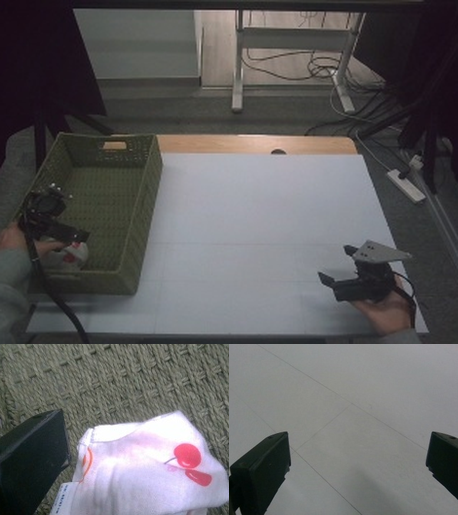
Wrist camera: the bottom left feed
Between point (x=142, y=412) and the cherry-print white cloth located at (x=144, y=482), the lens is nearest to the cherry-print white cloth located at (x=144, y=482).
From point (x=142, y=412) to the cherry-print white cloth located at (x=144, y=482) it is 7 centimeters.
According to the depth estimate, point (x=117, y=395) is 16 centimeters from the camera.
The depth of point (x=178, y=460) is 11 centimeters.
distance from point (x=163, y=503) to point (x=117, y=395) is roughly 9 centimeters
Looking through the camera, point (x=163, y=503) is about 10 centimeters away.
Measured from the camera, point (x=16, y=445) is 7 centimeters away.
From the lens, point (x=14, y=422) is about 17 centimeters away.
